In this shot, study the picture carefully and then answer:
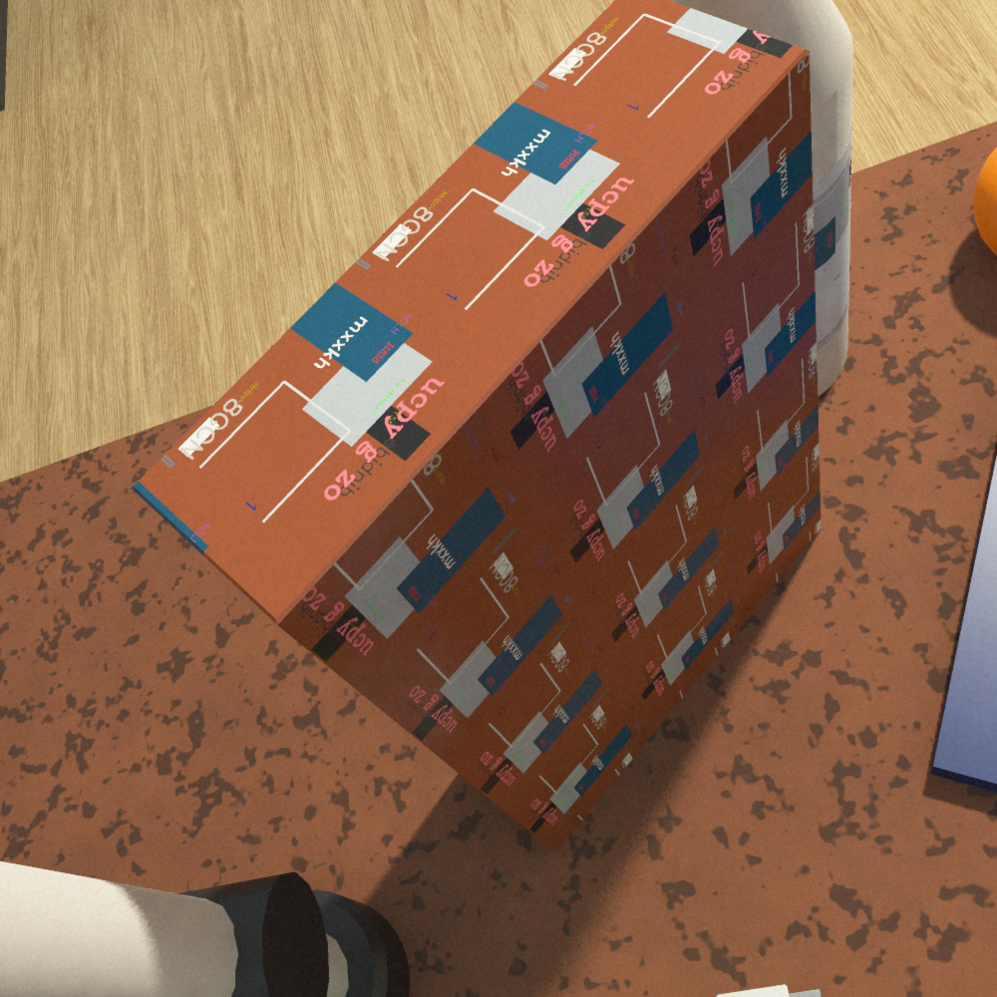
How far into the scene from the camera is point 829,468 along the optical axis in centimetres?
51.9

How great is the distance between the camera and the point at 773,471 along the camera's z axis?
1.362 ft

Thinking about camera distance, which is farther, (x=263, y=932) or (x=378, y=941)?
(x=378, y=941)

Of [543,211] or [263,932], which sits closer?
[543,211]

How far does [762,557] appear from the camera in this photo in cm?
46.3

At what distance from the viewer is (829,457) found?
1.712 ft

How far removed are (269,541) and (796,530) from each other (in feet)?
0.974

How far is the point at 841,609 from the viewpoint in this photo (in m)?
0.486

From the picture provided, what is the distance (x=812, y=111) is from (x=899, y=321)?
0.195 meters

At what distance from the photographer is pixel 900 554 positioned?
490 mm

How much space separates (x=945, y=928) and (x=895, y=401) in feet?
0.788

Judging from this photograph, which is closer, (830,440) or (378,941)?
(378,941)

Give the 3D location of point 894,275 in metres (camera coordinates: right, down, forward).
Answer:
(0.205, -0.115, 0.559)

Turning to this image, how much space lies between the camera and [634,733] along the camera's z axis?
461 millimetres

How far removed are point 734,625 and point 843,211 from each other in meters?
0.183

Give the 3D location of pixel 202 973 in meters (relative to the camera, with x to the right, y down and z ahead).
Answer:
(-0.091, 0.146, 0.333)

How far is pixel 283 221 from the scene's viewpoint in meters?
1.618
